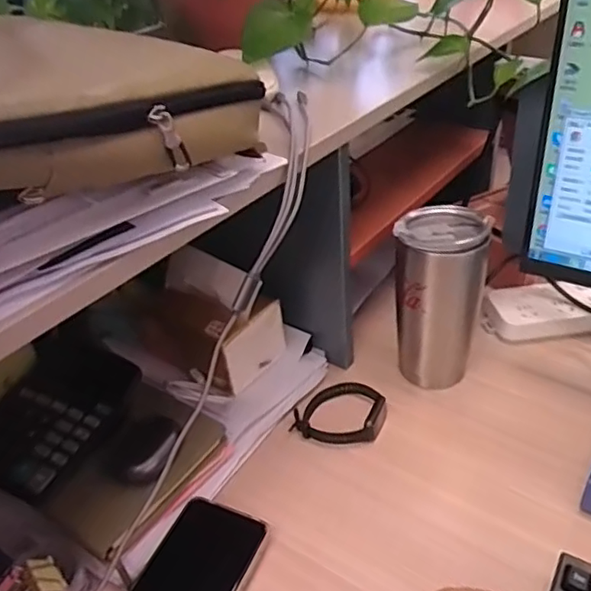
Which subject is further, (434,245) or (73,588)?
(434,245)

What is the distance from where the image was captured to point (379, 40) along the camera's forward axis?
0.825 m

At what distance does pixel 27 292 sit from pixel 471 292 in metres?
0.397

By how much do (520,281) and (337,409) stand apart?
28.8cm

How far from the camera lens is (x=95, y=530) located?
0.465 m

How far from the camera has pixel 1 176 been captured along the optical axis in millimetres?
285

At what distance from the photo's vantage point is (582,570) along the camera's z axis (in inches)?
16.55

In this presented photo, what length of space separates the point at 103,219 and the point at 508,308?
0.489 m

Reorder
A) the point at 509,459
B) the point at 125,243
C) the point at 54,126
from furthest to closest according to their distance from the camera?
the point at 509,459
the point at 125,243
the point at 54,126

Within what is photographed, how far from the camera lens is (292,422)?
59.4cm

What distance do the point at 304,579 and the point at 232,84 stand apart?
382 mm

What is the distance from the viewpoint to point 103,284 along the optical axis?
13.53 inches

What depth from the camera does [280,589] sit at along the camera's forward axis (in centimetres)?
47.1

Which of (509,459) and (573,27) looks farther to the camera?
(509,459)

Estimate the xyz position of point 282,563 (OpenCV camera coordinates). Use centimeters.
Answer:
(-1.0, 21.8, 48.3)

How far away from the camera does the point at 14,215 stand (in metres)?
0.305

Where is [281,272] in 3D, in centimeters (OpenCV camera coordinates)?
(-1.5, -2.3, 61.1)

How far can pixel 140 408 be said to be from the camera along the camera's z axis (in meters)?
0.548

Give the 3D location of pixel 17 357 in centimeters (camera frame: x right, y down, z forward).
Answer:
(-26.4, 5.9, 56.2)

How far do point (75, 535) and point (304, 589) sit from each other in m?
0.186

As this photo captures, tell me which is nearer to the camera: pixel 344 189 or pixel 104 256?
pixel 104 256

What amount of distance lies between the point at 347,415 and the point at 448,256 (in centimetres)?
18.5

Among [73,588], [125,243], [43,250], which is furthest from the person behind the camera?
[73,588]
